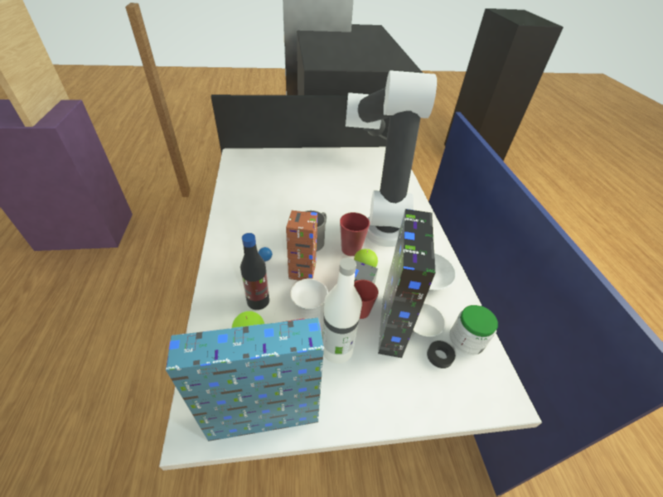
Question: Looking at this photo, would you say the jar @ <473, 330> is nearer to the camera than the bottle @ <341, 315>?
Answer: No.

Question: Pixel <519, 271> nearer to the lens than the cup @ <366, 295>?
Answer: No.

Question: ok so pixel <370, 281> and the box @ <249, 377>, which one is further away from the camera in this shot
Answer: pixel <370, 281>

Question: What is the depth value of pixel <355, 330> (centimetres)? Leave out the unit.
Answer: 75.0

Question: what is distance of pixel <388, 232> to the camera
Measure in centimetres. Leave out the unit.
Answer: 109.5

Question: How far into the scene is pixel <216, 422>, counting from the camera (centimetres)? Leave out the unit.
Answer: 62.8

